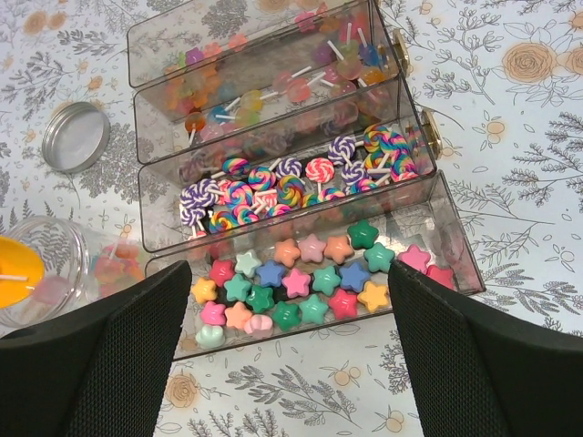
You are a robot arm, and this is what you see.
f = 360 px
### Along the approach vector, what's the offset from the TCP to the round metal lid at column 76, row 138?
26.1 cm

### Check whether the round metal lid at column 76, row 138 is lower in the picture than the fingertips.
no

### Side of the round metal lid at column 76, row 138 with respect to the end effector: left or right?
left

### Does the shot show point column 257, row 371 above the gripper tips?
no

